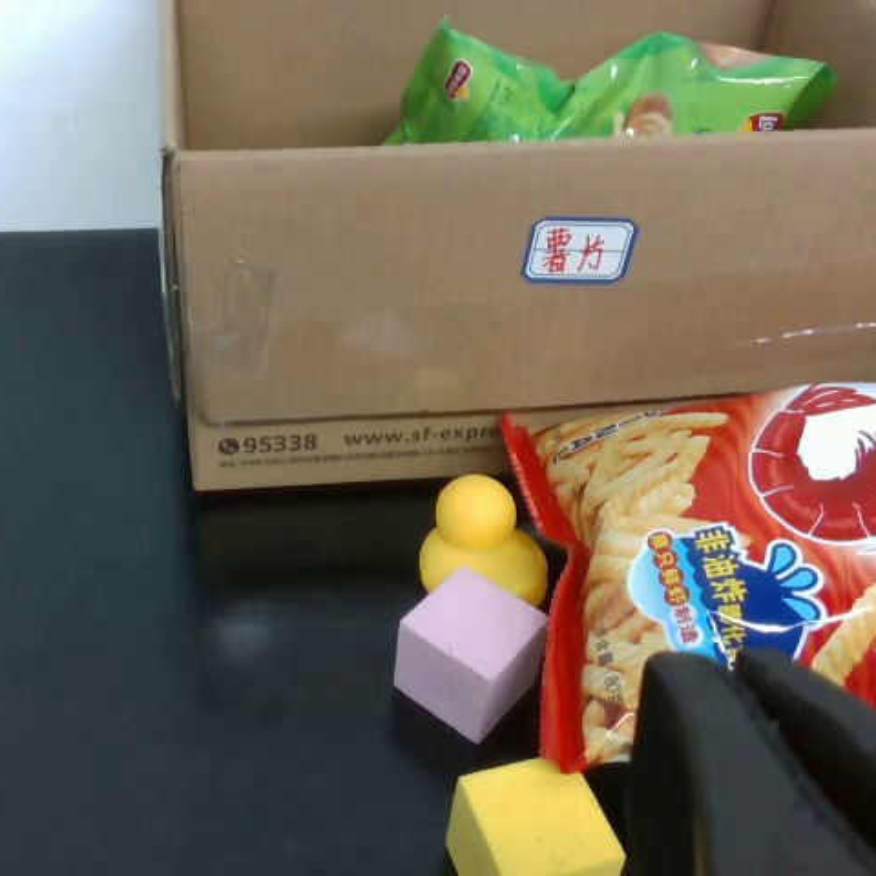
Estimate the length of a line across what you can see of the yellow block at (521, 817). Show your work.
Actual size ≈ 4.5 cm
Endpoints: (449, 817), (606, 817)
Size in pixels = 606 − 449 = 157 px
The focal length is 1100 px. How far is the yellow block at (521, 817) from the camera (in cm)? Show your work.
Depth = focal length × actual size / size in pixels = 1100 × 4.5 / 157 = 31.5 cm
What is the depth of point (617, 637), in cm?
33.5
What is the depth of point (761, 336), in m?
0.433
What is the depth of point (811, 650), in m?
0.321
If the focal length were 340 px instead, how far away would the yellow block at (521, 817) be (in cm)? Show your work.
Depth = focal length × actual size / size in pixels = 340 × 4.5 / 157 = 9.7 cm
